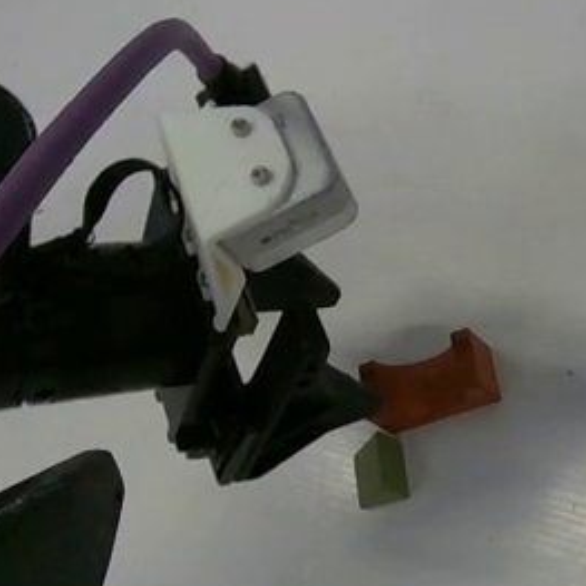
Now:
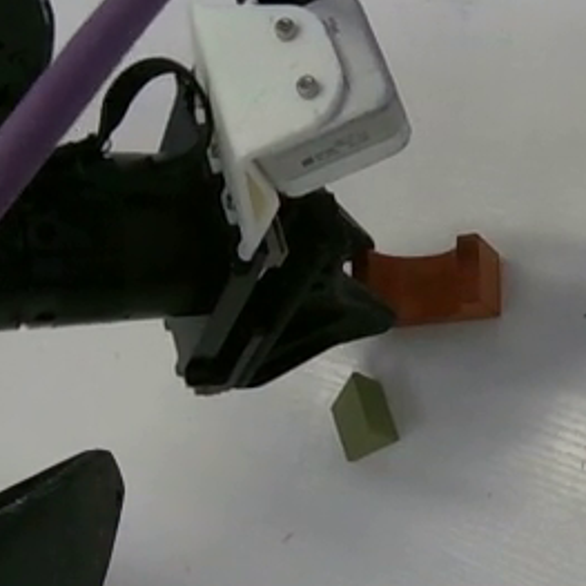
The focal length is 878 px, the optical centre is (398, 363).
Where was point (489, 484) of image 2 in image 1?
[490, 531]
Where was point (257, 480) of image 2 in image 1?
[277, 541]
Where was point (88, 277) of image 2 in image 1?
moved
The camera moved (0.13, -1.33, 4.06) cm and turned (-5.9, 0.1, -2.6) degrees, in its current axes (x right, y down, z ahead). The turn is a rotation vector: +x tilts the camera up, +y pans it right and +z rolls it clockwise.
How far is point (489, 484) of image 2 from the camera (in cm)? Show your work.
Same point in image 1: (490, 531)
Lens distortion: small
Corrected for the turn = (490, 531) rotated by (5.9, -0.1, 2.6) degrees = (482, 443)
Shift in y = 443 - 484 = -41 px
Pixels from centre = 443 - 363 = 80 px
Depth = (focal length * move down - pixels from centre * move ahead) / shift = (878 * (-1.33) - 80 * 4.06) / (-41) = (-1167.74 - 324.8) / (-41) = -1492.54 / (-41) = 36.4 cm
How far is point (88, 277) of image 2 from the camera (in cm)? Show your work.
Same point in image 1: it moved, so can't triangulate
Depth by eye: about 26.7 cm
